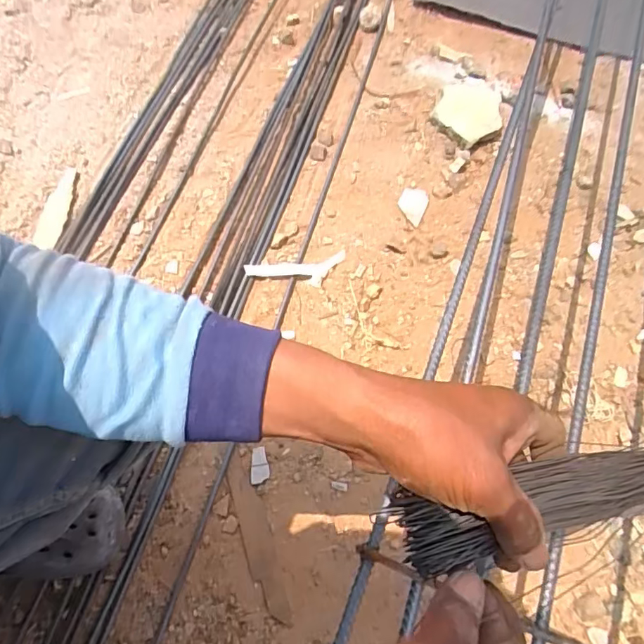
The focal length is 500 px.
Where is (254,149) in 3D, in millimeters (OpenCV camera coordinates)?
(-108, -278, 804)

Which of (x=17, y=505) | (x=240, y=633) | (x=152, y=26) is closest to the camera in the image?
(x=17, y=505)

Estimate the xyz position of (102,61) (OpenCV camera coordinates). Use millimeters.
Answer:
(-370, -440, 844)

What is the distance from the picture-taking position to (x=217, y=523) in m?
0.58

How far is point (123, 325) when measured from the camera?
0.25 m

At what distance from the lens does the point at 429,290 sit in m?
0.72

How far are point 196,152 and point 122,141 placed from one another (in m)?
0.12

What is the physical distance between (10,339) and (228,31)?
0.84 metres

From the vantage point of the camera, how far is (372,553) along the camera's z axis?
0.39m

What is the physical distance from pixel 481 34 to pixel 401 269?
1.820ft

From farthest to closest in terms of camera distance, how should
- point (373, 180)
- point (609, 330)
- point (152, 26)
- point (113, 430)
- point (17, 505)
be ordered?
point (152, 26), point (373, 180), point (609, 330), point (17, 505), point (113, 430)

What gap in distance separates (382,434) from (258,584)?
1.328 feet

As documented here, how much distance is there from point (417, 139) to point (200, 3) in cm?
49.8

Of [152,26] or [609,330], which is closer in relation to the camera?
[609,330]

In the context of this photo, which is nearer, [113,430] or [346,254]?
[113,430]

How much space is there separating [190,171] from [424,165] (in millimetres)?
374

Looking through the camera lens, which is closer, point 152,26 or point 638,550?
point 638,550

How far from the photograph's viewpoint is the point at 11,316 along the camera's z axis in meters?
0.25

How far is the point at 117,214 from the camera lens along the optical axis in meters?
0.74

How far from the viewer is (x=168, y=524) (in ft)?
1.91

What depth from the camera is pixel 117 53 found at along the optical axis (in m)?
0.85

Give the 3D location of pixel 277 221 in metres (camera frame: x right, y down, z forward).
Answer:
(-0.067, -0.151, 0.753)

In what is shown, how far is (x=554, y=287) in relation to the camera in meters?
0.72
